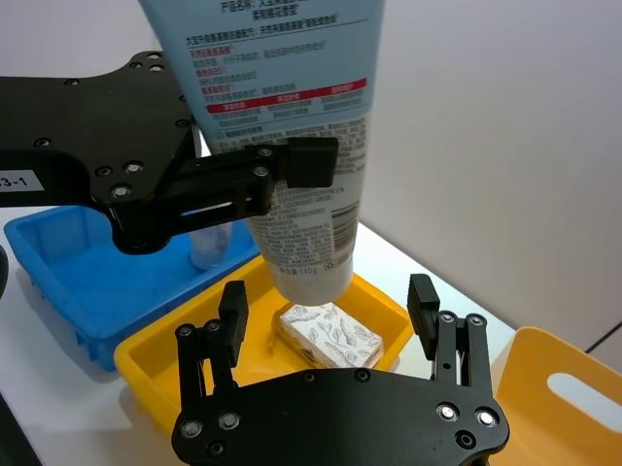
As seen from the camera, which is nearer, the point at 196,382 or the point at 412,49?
the point at 196,382

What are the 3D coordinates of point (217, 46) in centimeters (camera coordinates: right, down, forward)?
(-2.7, -5.3, 10.7)

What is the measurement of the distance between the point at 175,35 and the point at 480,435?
0.133 metres

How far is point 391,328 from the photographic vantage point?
405 mm

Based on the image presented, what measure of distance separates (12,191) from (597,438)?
1.670 feet

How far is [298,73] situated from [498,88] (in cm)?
39.4

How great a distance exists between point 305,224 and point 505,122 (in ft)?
1.227

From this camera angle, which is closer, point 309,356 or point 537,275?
point 309,356

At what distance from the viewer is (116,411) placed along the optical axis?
33.2 cm

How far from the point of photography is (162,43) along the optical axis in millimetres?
109

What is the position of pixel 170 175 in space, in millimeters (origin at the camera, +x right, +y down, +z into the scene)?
(-43, -17, 115)

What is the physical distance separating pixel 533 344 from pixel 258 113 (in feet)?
1.251

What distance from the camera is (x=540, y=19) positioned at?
37.6 centimetres

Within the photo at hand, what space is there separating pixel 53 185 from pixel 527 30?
1.464ft

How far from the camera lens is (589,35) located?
0.358m

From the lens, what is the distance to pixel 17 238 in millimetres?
376

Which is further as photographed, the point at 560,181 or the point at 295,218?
the point at 560,181

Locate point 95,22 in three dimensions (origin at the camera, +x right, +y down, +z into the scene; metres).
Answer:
(-0.409, -0.397, 0.713)

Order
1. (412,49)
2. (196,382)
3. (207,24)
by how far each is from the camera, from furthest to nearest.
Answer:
(412,49), (196,382), (207,24)

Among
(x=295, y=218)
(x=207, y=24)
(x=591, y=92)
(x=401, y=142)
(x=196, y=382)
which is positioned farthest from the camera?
(x=401, y=142)

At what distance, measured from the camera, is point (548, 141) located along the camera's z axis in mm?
414

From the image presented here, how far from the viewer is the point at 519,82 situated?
40.9 cm

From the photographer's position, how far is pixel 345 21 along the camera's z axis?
107mm
